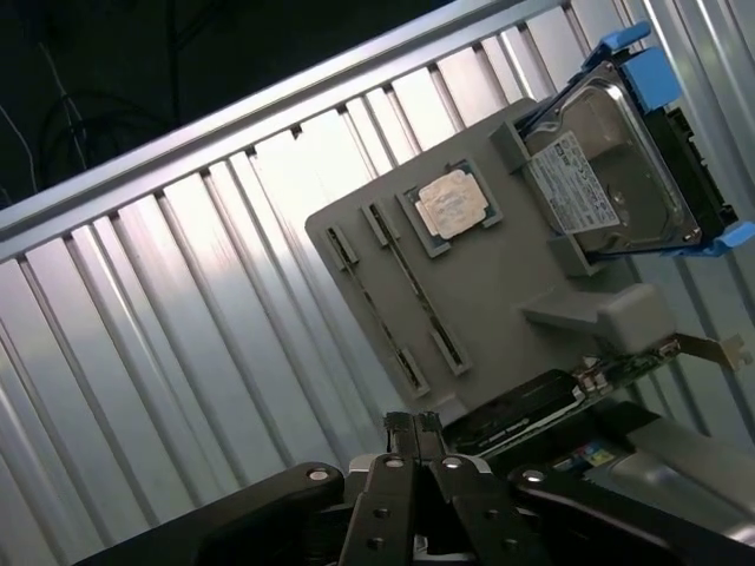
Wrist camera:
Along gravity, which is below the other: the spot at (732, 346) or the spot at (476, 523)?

It's the spot at (732, 346).

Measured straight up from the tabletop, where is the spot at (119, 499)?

Its height is 0.000 metres.

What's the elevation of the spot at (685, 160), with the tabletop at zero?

Its height is 0.156 metres.

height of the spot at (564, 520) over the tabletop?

It's 0.281 metres up.

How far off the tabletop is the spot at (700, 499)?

Its height is 0.131 metres.

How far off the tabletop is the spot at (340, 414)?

Its height is 0.000 metres.

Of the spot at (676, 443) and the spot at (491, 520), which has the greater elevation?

It's the spot at (491, 520).

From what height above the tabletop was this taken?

It's 0.373 metres up.

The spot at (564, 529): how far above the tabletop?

It's 0.281 metres up.

